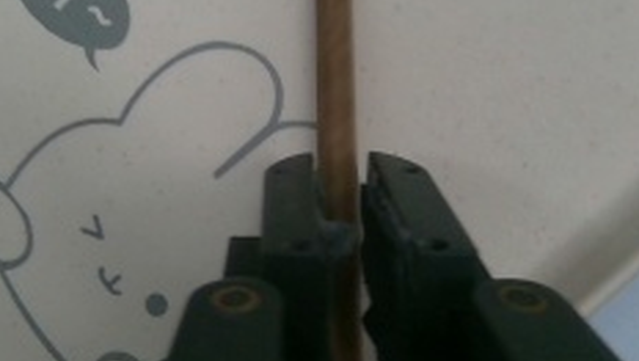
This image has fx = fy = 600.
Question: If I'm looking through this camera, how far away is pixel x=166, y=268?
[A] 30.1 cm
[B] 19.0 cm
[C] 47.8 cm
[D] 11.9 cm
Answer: [D]

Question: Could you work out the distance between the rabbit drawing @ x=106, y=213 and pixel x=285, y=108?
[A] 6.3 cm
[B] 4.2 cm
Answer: [B]

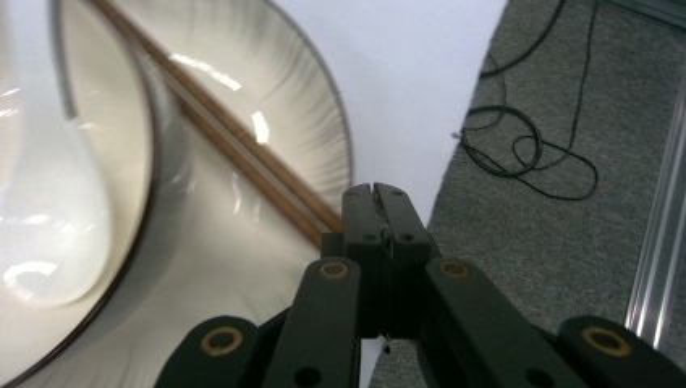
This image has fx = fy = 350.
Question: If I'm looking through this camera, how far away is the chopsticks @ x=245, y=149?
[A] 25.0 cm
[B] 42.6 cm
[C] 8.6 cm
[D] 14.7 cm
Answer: [D]

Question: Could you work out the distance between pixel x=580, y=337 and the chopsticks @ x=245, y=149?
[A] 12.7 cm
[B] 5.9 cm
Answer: [A]

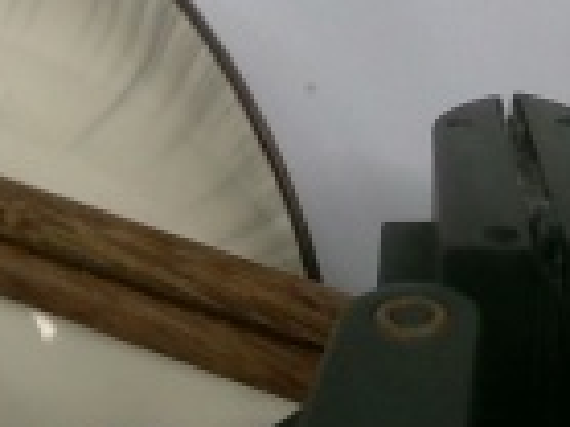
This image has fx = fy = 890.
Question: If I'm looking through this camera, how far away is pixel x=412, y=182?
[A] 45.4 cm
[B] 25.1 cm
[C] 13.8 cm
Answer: [C]

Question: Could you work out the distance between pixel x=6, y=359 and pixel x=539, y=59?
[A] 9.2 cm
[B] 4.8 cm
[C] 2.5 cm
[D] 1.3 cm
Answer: [A]

